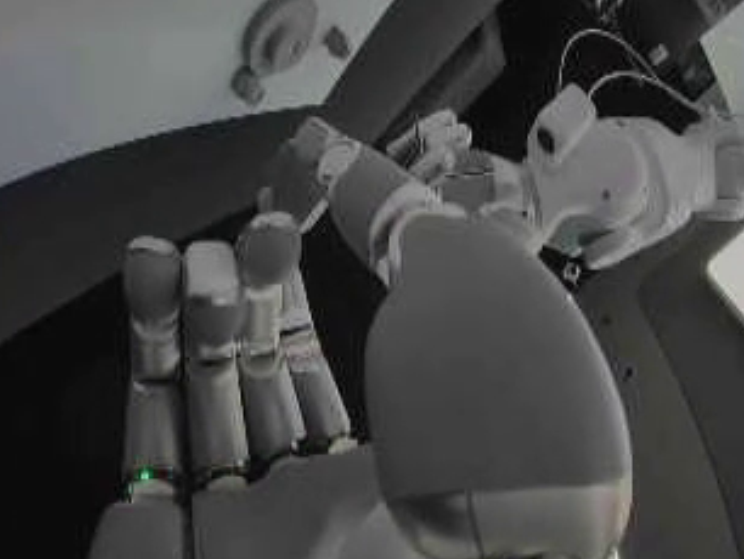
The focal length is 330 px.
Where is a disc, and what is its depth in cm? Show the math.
Position in the image: (283, 40)
Edge pixels: (248, 65), (313, 0)
Apparent size = √((313 - 248)² + (65 - 0)²) = 92 px
Real size ≈ 5.8 cm
Depth = focal length · real size / apparent size = 330 · 5.8 / 92 = 20.8 cm
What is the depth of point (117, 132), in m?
0.17
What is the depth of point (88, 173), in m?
0.17
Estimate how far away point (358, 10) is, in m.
0.27
